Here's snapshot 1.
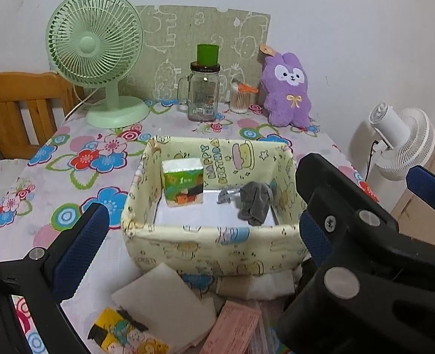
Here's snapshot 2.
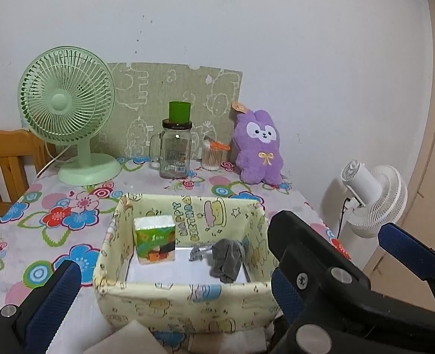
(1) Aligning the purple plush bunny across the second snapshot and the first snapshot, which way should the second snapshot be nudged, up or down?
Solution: up
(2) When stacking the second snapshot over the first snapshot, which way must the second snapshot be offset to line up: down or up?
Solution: up
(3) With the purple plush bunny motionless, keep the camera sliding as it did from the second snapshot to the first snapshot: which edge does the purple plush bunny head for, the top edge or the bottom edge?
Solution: the top edge
